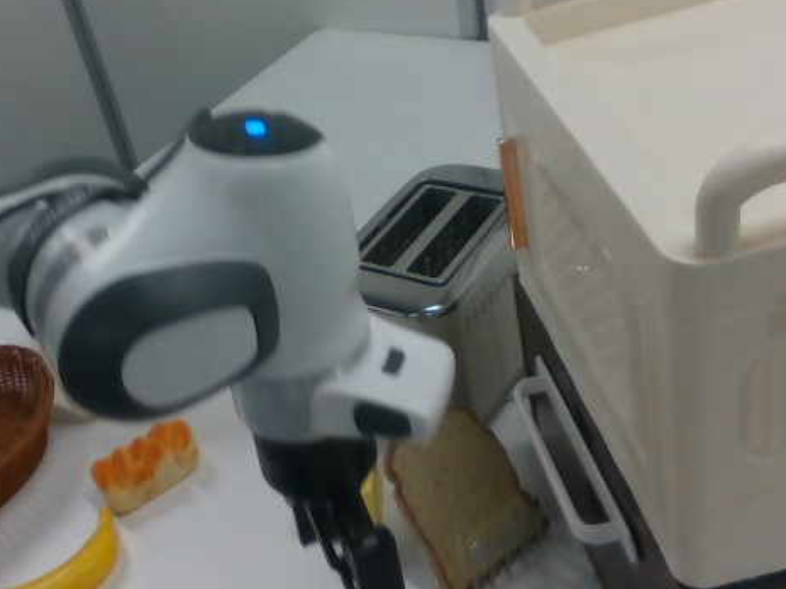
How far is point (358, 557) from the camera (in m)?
0.595
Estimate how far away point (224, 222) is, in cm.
50.1
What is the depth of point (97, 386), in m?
0.494
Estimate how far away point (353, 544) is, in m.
0.599
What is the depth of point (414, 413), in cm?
55.3
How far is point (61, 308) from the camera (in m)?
0.496
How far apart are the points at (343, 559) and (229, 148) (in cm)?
28.4
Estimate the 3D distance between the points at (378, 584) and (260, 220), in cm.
24.8
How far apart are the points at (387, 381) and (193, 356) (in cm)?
12.2
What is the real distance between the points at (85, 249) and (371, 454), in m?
0.226
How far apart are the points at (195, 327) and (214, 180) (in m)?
0.072
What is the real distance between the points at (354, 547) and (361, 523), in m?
0.020
